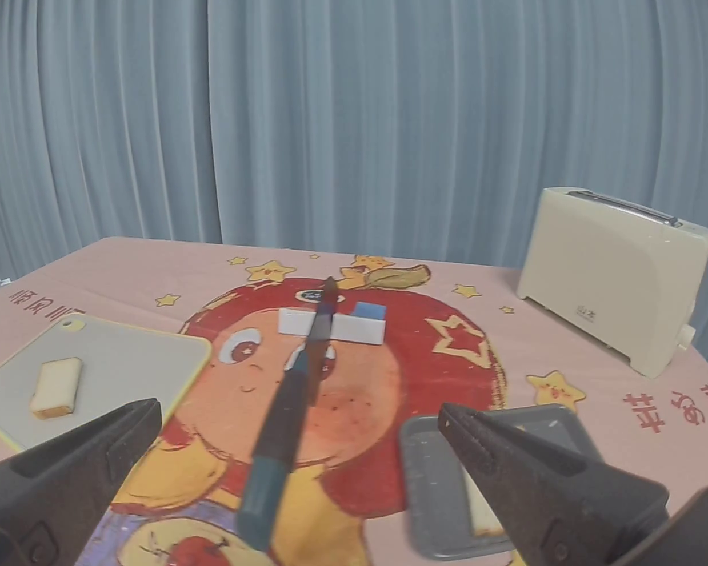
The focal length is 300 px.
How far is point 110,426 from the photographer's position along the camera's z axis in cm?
6.0

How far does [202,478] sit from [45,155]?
1988 mm

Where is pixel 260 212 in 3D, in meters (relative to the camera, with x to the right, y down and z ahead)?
(-0.345, -0.262, 1.051)

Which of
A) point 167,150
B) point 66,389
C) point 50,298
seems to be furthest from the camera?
point 167,150

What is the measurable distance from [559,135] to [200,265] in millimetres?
1140

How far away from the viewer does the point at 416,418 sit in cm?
22.5

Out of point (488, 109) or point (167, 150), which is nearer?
point (488, 109)

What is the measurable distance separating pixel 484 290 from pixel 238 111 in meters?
0.963

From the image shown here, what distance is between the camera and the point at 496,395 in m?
0.261

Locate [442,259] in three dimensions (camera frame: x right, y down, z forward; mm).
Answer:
(311, -81, 1043)

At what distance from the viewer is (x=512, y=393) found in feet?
0.858

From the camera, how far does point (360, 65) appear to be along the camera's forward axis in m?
0.799

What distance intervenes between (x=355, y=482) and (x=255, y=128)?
1.058 metres

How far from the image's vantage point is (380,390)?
26.5 centimetres

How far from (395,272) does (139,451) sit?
17.55 inches

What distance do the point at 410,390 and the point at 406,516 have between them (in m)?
0.114

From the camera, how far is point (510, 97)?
0.798 meters

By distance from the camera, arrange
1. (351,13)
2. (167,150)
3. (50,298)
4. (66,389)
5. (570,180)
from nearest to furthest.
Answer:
1. (66,389)
2. (50,298)
3. (351,13)
4. (570,180)
5. (167,150)

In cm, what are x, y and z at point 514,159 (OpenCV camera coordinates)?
(52.8, -38.2, 86.8)

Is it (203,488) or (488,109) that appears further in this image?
(488,109)

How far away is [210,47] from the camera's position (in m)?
0.749

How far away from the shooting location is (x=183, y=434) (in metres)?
0.201

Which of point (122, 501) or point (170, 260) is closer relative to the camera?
point (122, 501)
